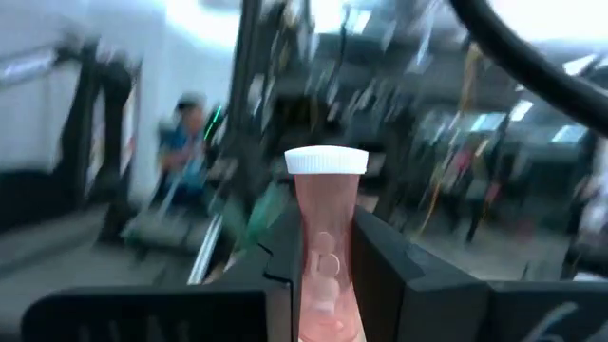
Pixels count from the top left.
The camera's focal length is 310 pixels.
> I'd like the distance from the camera to the white cap at (x=326, y=161).
[a] 0.5 m
[b] 0.1 m
[c] 0.3 m
[d] 0.2 m
[b]
> I'd like the distance from the camera to point (x=64, y=189).
[a] 2.9 m
[b] 6.3 m
[c] 4.2 m
[a]
> I'd like the distance from the camera to point (x=142, y=45).
[a] 3.0 m
[b] 4.8 m
[a]
> I'd like the distance from the camera to point (x=336, y=314). No need to be exact.
0.1 m.
> I'd like the distance from the camera to point (x=32, y=134).
[a] 2.5 m
[b] 0.3 m
[c] 1.2 m
[d] 0.6 m
[a]
